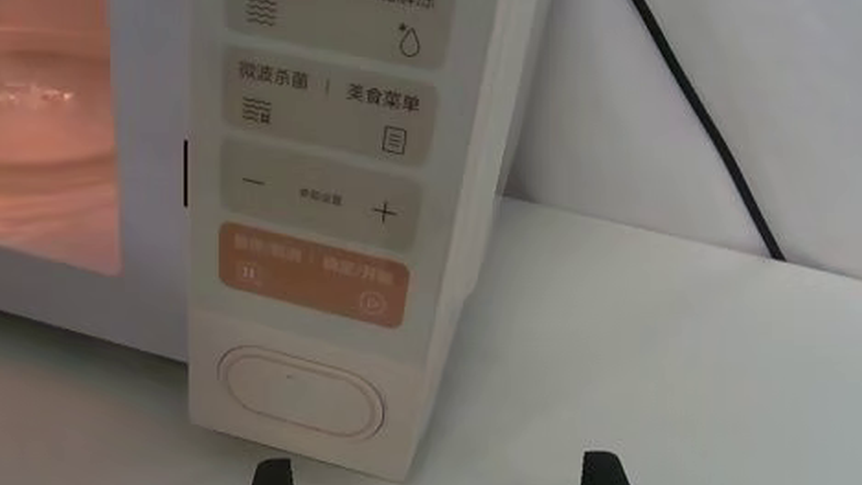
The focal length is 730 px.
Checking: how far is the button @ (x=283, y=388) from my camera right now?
242mm.
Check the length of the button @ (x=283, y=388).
57mm.
